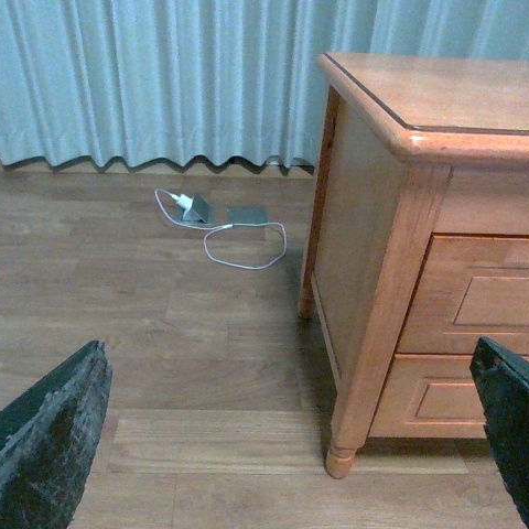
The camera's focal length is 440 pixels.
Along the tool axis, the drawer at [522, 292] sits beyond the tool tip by 285 mm.
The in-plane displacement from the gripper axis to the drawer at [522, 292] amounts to 269 mm right and 165 mm down.
